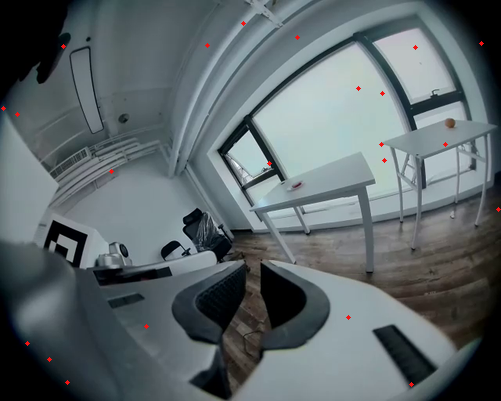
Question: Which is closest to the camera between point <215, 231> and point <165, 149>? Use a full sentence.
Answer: Point <215, 231> and point <165, 149> differ in depth, and the closer of them is point <215, 231>.

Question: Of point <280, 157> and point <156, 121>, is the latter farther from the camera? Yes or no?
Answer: Yes.

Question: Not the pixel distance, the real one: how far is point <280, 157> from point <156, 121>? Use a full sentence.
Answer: As the crow flies, point <280, 157> to point <156, 121> is 9.2 feet.

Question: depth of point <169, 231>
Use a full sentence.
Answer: The distance from the camera to point <169, 231> is 7.2 feet.

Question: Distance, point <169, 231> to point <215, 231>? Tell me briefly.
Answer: Straight-line distance, point <169, 231> to point <215, 231>: 4.2 feet.

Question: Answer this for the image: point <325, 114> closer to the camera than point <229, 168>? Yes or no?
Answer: Yes.

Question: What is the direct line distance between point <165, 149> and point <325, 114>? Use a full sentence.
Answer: distance from point <165, 149> to point <325, 114> is roughly 9.8 feet

